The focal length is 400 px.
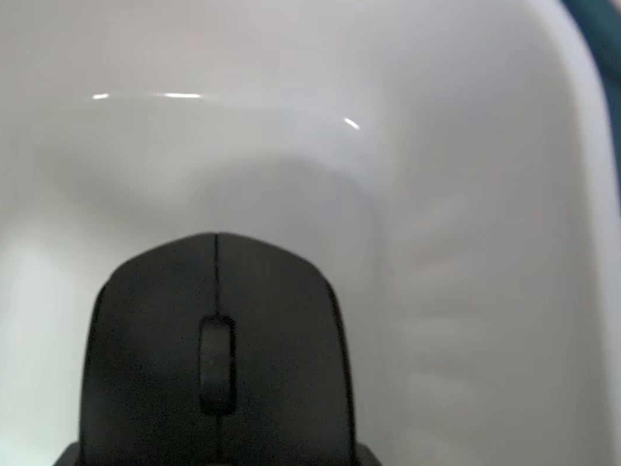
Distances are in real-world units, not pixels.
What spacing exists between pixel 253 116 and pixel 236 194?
28mm

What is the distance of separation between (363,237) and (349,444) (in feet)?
0.225

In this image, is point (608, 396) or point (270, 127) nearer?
point (608, 396)

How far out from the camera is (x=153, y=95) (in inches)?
5.53

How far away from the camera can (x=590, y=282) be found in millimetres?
90

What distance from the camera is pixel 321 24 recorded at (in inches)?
4.61

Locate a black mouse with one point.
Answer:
[218, 327]

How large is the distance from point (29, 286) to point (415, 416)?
139 mm

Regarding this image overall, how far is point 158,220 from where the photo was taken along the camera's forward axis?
0.133 metres

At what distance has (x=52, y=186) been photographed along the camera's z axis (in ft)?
0.422

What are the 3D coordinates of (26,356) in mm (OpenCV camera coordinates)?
(-98, 40, 118)

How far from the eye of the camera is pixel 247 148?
14.3 cm

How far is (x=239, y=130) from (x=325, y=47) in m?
0.039

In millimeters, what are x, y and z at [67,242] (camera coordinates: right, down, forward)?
(-87, 3, 126)

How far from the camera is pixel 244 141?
144mm

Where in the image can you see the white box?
[24,53]

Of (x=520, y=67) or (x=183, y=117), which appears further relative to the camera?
(x=183, y=117)

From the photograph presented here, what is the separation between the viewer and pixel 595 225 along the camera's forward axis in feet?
0.294

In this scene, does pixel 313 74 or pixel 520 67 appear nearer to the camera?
pixel 520 67
